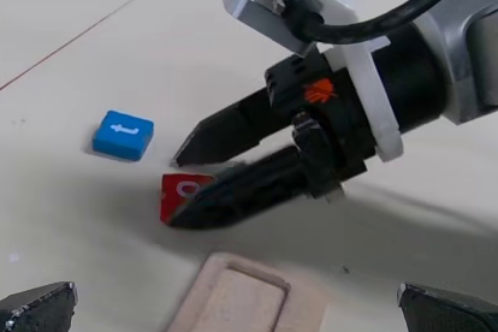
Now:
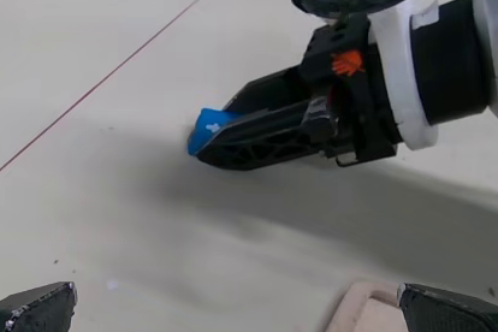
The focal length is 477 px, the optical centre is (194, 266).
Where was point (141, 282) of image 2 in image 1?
[25, 253]
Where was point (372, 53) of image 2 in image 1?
moved
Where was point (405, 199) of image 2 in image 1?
hidden
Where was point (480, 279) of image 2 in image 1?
[321, 256]
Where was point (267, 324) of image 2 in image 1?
[137, 290]
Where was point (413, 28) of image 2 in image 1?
moved
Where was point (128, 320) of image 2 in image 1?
[9, 285]
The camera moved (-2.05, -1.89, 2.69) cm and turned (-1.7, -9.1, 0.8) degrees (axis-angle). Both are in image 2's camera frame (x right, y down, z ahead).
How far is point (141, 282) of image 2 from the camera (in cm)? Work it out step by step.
Match in image 1: (25, 253)
Lens distortion: small
Corrected for the turn = (25, 253) rotated by (1.7, 9.1, -0.8) degrees = (106, 241)
Parallax in y = 241 − 282 = -41 px
Pixels from centre = 241 − 266 = -25 px
Depth = (focal length × move down − pixels from centre × move ahead) ÷ parallax = (477 × (-1.89) − (-25) × 2.69) ÷ (-41) = (-901.53 − (-67.25)) ÷ (-41) = -834.28 ÷ (-41) = 20.3 cm
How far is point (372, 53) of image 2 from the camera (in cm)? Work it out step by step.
Match in image 1: it moved, so can't triangulate
Estimated depth ≈ 18.7 cm
